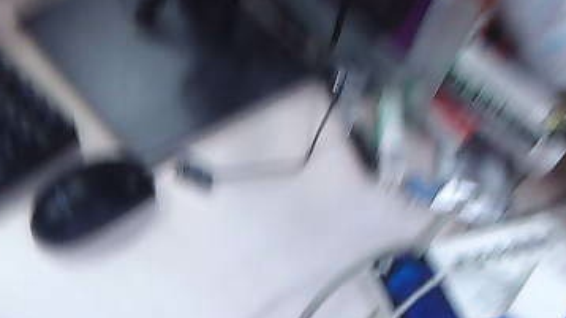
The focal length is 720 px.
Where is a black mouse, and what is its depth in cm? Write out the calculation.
Pixel: (95, 193)
Edge pixels: (32, 225), (145, 169)
Apparent span = √((145 − 32)² + (225 − 169)²) = 126 px
Actual span ≈ 10.8 cm
Distance from the camera = focal length × actual span / apparent span = 720 × 10.8 / 126 = 61.7 cm
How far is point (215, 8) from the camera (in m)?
0.707
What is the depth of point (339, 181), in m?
0.666
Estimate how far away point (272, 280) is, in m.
0.604
